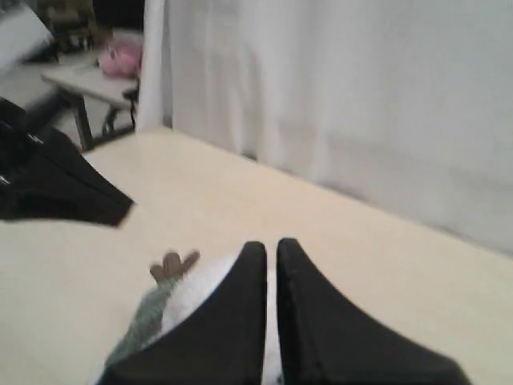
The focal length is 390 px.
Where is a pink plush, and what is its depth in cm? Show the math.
Location: (120, 58)
Edges: (118, 76), (121, 39)
Size in pixels = √((121 - 118)² + (76 - 39)²) = 37 px
Physical size ≈ 10.4 cm
Depth = focal length × physical size / size in pixels = 390 × 10.4 / 37 = 109.6 cm
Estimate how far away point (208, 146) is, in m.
0.864
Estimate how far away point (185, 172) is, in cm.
76.8
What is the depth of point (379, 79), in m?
0.613
